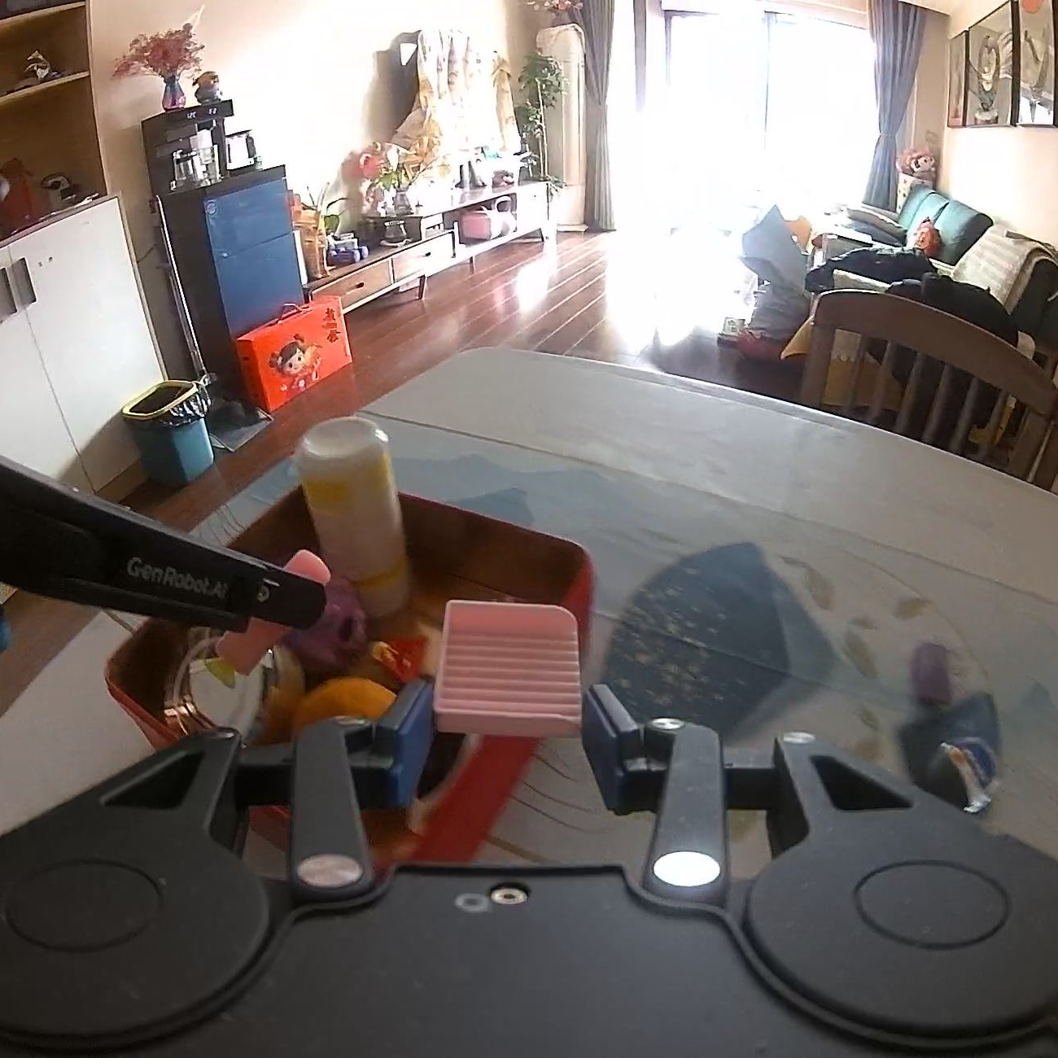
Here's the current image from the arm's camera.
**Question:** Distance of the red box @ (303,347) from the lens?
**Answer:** 2.186 m

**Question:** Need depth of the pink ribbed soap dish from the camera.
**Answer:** 0.153 m

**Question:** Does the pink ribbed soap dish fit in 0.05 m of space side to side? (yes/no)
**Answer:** Yes

